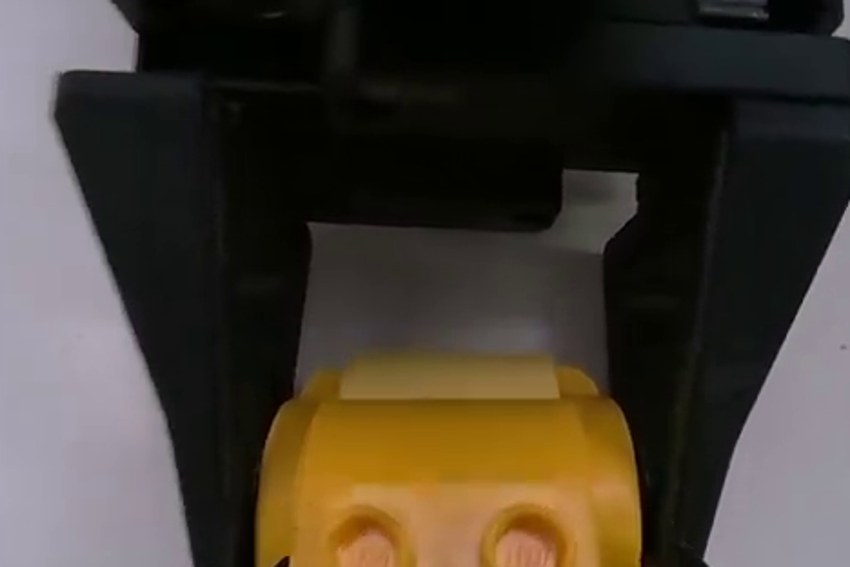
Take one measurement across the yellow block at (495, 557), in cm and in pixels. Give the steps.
True span ≈ 5.1 cm
Opposite edges: (258, 557), (638, 557)
Span in the image = 638 − 258 = 380 px
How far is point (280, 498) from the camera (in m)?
0.097
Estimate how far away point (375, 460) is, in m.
0.084
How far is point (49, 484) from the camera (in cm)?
13.2
